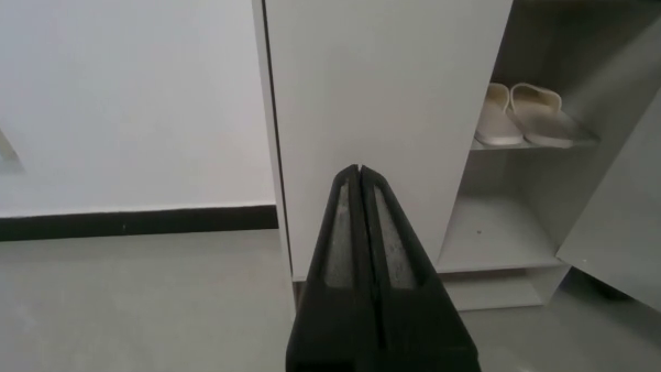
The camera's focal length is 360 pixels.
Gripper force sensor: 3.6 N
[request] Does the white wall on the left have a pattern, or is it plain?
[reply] Plain, with no pattern
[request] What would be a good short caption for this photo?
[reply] Gripper facing an open shoe cabinet
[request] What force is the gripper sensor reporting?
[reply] The gripper force sensor reports 3.6 N.
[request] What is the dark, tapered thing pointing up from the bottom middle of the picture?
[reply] It is the robot's gripper, with its two fingers close together.
[request] What is the depth value of the beige slippers at pixel (524, 115) in centimetres? Answer in JSON.
[reply] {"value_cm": 45.1}
